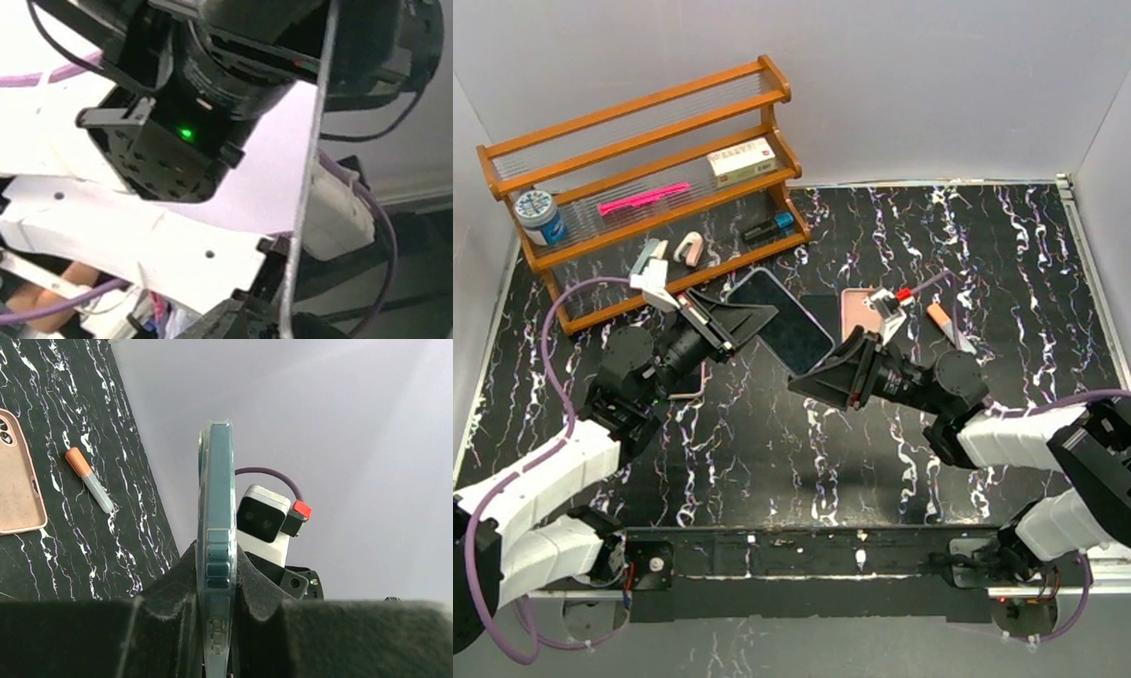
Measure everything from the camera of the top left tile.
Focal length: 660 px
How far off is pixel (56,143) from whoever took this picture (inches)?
It's 15.6 in away.
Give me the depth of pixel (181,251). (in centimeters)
I'd estimate 47.8 cm.
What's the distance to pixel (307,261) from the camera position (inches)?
The camera is 4.7 in from pixel (307,261).
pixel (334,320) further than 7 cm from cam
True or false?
true
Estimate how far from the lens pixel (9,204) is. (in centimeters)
Depth: 50.8 cm.
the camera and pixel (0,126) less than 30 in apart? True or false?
true
